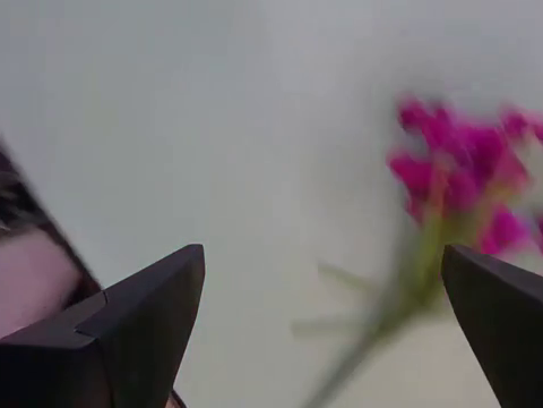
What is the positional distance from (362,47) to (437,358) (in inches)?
9.37

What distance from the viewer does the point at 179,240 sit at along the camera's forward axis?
0.322 m

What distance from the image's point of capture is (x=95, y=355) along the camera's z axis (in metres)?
0.059

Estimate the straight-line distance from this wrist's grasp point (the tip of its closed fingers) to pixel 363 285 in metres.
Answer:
0.188

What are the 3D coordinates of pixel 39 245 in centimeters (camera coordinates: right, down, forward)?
(-21.4, 3.8, 35.5)

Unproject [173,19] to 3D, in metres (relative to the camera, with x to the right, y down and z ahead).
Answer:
(-0.073, -0.139, 0.282)

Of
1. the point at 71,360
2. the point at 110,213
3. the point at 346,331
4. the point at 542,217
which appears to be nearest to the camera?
the point at 71,360

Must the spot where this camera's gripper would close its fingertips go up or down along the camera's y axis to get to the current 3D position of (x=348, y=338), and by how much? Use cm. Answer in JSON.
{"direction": "down", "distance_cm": 9.1}

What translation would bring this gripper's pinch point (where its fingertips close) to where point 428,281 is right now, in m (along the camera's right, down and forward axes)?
(0.091, 0.037, 0.142)

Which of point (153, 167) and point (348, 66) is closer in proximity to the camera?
point (348, 66)

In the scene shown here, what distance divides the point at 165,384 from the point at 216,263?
0.765 ft

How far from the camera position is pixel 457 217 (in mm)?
221

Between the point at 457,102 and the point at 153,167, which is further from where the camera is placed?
the point at 153,167

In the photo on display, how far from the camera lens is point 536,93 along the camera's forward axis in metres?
0.221

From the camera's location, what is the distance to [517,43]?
218mm

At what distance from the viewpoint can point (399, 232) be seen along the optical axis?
10.46 inches

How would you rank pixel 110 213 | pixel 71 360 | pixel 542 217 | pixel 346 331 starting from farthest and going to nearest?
pixel 110 213 > pixel 346 331 > pixel 542 217 > pixel 71 360

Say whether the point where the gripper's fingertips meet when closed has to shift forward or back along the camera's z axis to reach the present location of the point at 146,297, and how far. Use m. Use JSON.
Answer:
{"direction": "back", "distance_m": 0.035}

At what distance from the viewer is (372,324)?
0.287 m

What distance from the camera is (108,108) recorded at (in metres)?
0.315

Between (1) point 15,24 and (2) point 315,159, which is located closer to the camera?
(2) point 315,159

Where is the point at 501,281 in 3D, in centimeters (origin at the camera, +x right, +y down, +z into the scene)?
(5.1, 1.7, 7.8)

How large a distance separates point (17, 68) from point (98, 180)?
0.394 feet

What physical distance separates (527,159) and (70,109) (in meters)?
0.358

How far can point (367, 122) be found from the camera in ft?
0.840

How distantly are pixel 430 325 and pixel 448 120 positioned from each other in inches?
6.02
